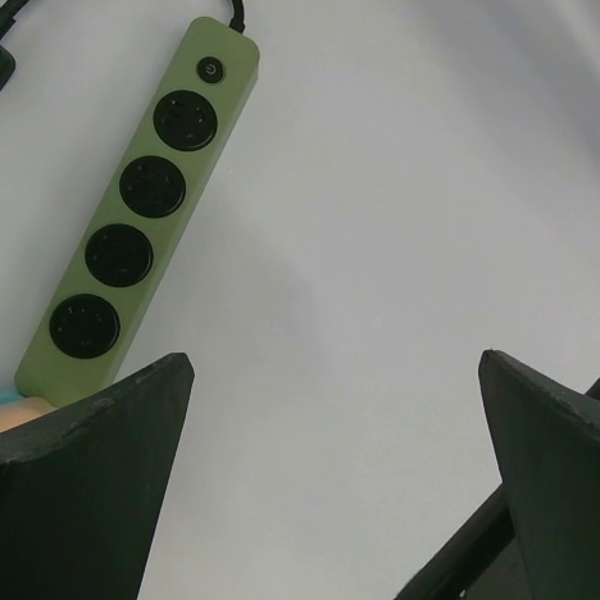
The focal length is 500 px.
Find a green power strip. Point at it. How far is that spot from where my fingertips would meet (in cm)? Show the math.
Where the fingertips would meet: at (332, 365), depth: about 14.9 cm
Green power strip: at (91, 321), depth: about 28.8 cm
Ahead = object depth - fingertip depth = 28.8 - 14.9 = 13.9 cm
Right of the fingertips: about -14.1 cm
Down from the fingertips: about -0.9 cm
Total distance = sqrt(ahead^2 + right^2 + down^2) = sqrt(13.9^2 + (-14.1)^2 + (-0.9)^2) = 19.8 cm
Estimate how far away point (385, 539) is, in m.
0.356
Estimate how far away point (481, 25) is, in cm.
37.7
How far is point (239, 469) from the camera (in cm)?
33.2
